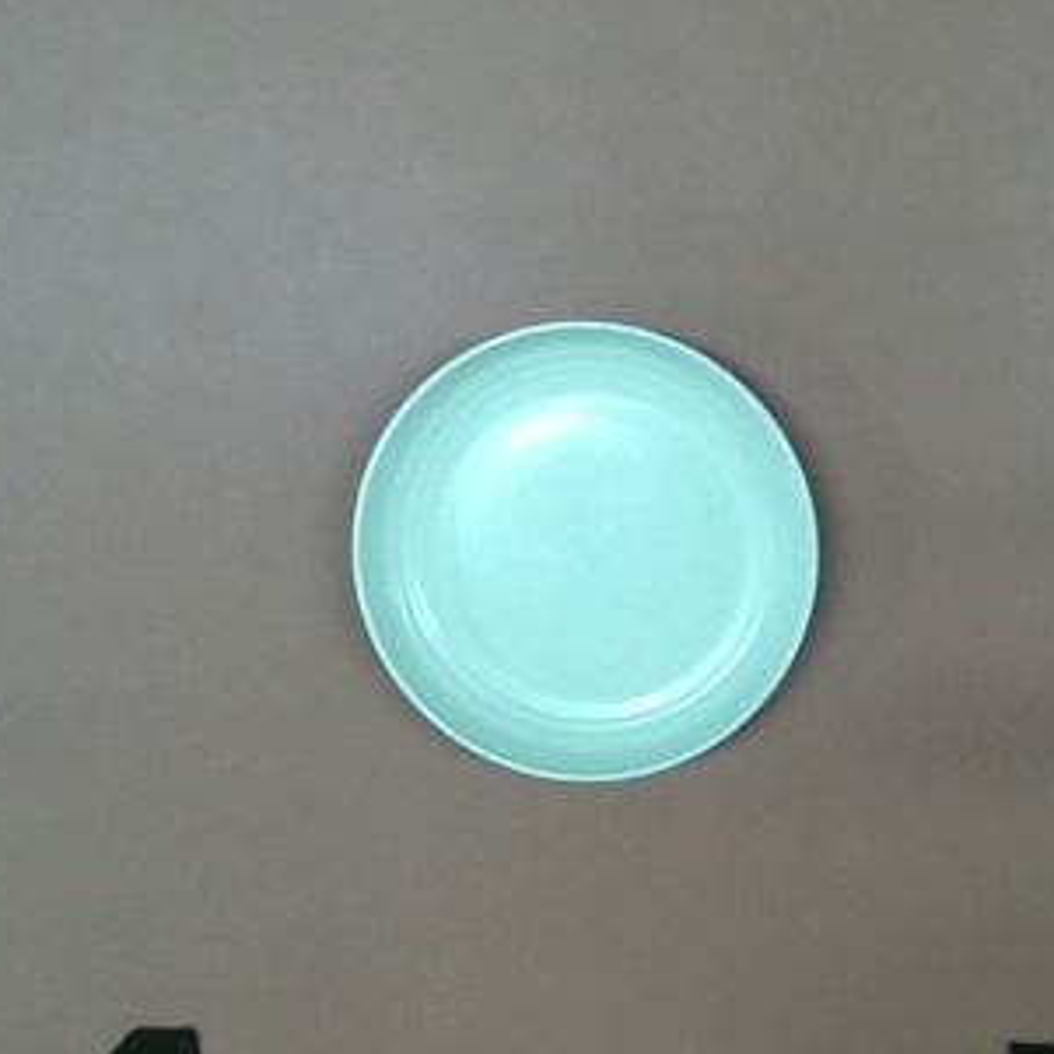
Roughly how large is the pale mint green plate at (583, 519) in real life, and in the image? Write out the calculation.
Physical size ≈ 19.9 cm
Edge pixels: (355, 551), (817, 551)
Apparent size = 817 − 355 = 462 px
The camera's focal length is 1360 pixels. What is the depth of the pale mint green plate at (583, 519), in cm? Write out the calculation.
Depth = focal length × physical size ÷ apparent size = 1360 × 19.9 ÷ 462 = 58.6 cm
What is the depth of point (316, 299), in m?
0.589
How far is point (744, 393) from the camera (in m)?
0.568
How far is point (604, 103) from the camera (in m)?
0.573
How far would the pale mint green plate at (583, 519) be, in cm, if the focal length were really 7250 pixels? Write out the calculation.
Depth = focal length × physical size ÷ apparent size = 7250 × 19.9 ÷ 462 = 312.3 cm
